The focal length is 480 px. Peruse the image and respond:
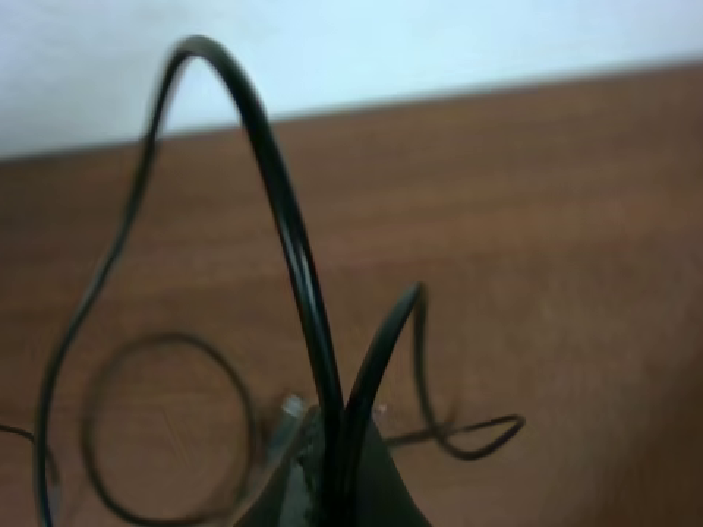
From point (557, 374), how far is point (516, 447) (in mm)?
57

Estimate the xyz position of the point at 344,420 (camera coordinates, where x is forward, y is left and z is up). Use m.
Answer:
(0.084, 0.001, -0.028)

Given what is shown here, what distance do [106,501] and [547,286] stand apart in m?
0.345

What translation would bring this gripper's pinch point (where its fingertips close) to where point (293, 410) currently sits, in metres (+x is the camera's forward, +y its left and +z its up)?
(0.233, 0.039, -0.068)

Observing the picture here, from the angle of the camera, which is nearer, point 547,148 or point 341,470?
point 341,470

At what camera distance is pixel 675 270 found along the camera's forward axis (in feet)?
1.105

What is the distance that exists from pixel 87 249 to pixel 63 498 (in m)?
0.193

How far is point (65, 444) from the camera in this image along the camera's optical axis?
34.2 cm

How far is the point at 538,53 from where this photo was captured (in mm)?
383

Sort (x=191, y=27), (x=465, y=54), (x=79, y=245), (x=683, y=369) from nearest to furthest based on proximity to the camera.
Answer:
(x=683, y=369) < (x=191, y=27) < (x=465, y=54) < (x=79, y=245)

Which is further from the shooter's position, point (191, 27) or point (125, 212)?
point (125, 212)

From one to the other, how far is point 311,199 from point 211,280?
0.104 m

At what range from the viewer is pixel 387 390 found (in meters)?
0.330

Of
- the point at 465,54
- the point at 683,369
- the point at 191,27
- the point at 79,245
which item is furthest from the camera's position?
the point at 79,245

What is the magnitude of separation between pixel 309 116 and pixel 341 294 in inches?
6.79

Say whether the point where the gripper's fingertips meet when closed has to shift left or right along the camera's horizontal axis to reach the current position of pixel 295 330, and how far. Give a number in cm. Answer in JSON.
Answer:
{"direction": "left", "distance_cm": 4.1}

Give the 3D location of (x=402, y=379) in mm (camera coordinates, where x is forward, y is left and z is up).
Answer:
(332, -35, -81)

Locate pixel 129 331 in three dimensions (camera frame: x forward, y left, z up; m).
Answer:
(0.370, 0.174, -0.053)

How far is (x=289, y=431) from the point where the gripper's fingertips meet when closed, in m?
0.248

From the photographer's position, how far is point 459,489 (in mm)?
301

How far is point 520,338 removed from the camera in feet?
1.091

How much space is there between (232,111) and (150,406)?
0.823 ft

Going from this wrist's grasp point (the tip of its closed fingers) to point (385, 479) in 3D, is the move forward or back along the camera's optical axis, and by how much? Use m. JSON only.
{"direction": "back", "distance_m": 0.030}

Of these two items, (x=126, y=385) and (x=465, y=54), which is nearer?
(x=126, y=385)

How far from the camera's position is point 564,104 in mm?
400

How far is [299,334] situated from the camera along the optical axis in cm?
35.3

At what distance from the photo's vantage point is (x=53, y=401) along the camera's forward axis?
356 millimetres
